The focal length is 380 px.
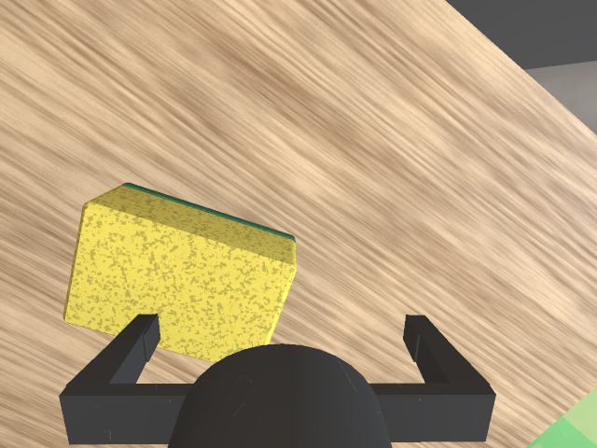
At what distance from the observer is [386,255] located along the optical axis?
0.200 metres

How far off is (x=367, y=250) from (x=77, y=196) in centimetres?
14.8

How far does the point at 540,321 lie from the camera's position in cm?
21.4

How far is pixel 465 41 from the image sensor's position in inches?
6.62

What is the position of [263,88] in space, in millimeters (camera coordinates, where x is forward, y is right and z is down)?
(173, -16, -62)

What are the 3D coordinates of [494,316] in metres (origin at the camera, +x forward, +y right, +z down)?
(0.212, 0.109, 0.052)

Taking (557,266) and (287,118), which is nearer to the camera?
(287,118)

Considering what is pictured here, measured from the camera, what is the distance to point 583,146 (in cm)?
18.3

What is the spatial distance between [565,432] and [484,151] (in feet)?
0.629

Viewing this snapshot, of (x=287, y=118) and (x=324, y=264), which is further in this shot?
(x=324, y=264)

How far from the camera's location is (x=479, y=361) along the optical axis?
0.221 metres

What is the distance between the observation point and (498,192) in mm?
190

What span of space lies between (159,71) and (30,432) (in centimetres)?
22.9

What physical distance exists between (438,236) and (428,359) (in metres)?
0.076

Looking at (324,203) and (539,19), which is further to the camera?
(539,19)

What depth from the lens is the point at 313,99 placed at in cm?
17.5

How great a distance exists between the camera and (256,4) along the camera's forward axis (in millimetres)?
162
